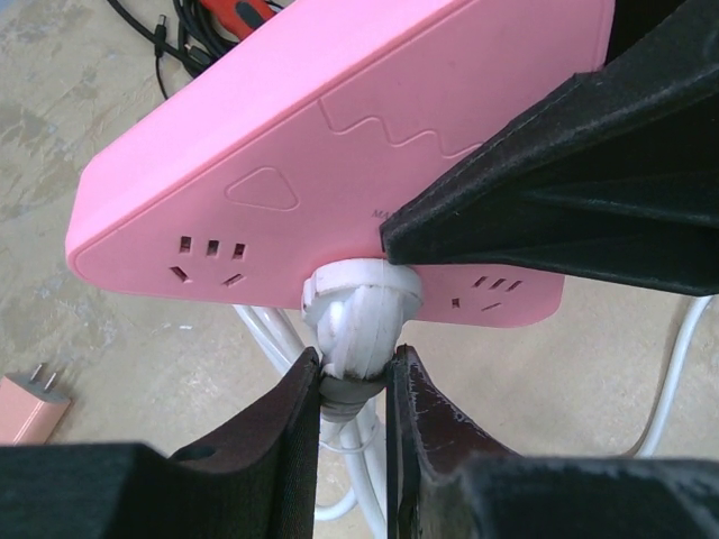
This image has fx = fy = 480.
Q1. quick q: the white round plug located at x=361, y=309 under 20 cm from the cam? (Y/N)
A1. Y

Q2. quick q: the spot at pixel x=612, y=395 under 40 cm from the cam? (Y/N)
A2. Y

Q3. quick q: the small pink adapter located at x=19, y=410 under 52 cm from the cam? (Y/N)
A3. Y

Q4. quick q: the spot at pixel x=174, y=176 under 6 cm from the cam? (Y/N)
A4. N

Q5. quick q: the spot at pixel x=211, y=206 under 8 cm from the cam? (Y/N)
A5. N

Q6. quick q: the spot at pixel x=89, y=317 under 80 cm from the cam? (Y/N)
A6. Y

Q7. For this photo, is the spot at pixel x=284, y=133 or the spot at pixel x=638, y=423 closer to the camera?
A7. I'd say the spot at pixel x=284, y=133.

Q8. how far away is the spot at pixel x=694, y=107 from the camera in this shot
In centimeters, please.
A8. Looks like 7.5 cm.

